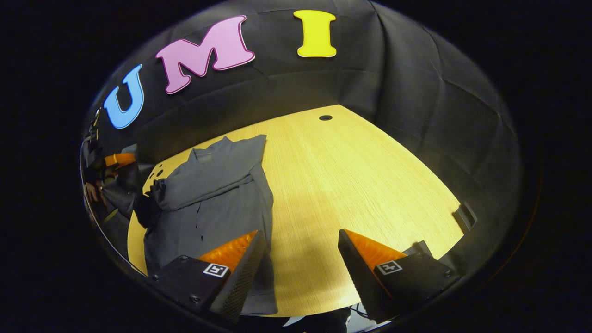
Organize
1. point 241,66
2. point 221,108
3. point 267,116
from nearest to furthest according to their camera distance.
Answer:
point 241,66 → point 221,108 → point 267,116

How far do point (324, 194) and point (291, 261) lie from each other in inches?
6.52

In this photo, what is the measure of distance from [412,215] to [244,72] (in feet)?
2.218

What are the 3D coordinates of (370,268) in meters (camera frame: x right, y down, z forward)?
(0.048, 0.073, 0.068)

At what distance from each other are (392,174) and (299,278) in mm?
320

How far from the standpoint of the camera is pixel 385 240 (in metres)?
0.202

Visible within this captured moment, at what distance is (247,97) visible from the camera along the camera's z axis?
1.647 feet

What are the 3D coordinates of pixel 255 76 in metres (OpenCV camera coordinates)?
(-0.154, -0.390, 0.427)

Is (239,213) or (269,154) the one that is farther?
(269,154)

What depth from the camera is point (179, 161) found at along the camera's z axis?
55.4 centimetres

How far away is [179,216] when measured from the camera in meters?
0.298

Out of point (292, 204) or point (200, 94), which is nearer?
point (292, 204)

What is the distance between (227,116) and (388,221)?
681 mm

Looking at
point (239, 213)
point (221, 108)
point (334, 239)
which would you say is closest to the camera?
point (334, 239)

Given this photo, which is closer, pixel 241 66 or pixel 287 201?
pixel 287 201

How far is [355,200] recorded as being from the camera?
0.278m

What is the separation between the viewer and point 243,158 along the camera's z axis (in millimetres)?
414

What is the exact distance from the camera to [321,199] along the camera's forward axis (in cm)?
29.4

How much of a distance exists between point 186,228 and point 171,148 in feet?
1.861

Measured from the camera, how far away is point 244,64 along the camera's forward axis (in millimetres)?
368

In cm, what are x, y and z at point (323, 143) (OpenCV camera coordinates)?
(8.1, -9.3, 43.8)

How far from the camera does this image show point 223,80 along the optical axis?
1.296ft

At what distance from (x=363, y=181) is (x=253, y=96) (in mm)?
521
